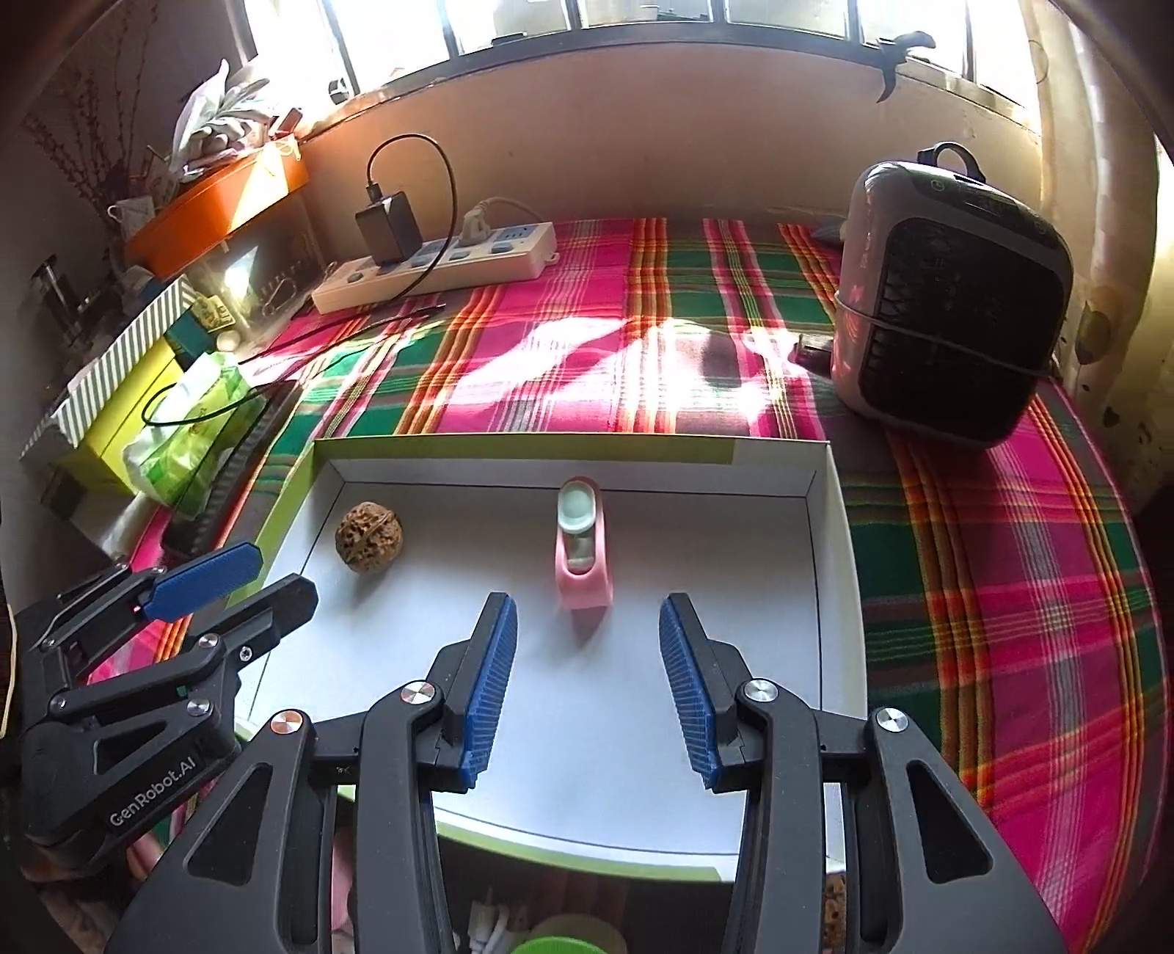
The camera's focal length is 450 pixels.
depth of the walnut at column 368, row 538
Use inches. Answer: approx. 6.9 inches
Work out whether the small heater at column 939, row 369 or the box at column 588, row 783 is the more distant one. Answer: the small heater
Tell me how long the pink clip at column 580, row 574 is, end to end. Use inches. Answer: approx. 2.0 inches
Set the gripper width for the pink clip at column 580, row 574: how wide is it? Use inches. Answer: approx. 0.7 inches
